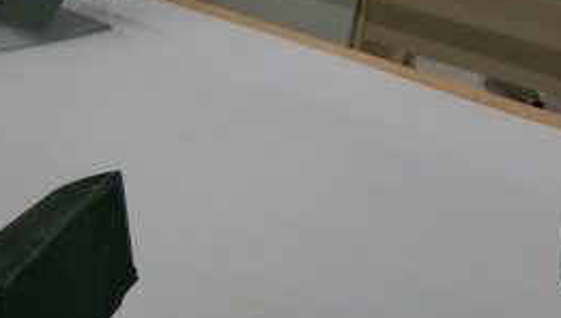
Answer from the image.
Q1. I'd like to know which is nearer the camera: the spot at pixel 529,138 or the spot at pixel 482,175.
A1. Between the spot at pixel 529,138 and the spot at pixel 482,175, the one that comes first in depth is the spot at pixel 482,175.

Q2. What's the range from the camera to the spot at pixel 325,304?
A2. Relative to the camera, the spot at pixel 325,304 sits at a depth of 19.4 centimetres.

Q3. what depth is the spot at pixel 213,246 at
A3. The spot at pixel 213,246 is at a depth of 21.7 centimetres.

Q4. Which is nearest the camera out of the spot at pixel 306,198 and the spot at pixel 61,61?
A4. Of the spot at pixel 306,198 and the spot at pixel 61,61, the shallower in depth is the spot at pixel 306,198.

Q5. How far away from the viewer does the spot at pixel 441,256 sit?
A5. The range from the camera to the spot at pixel 441,256 is 22.5 centimetres.

